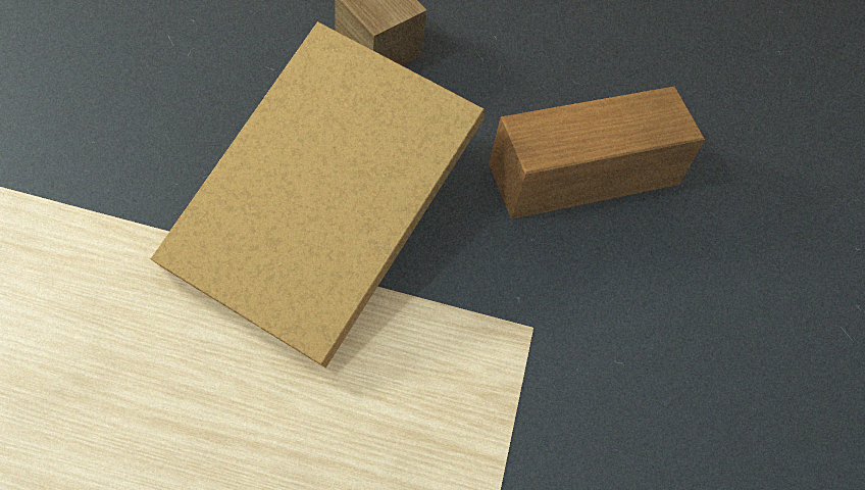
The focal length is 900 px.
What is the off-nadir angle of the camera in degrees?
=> 32°
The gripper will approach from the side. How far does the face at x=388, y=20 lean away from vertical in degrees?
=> 90°
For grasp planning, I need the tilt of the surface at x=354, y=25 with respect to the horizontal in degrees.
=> 89°
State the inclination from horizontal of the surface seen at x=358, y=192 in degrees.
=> 18°
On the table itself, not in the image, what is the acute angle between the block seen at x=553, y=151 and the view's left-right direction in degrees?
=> 17°
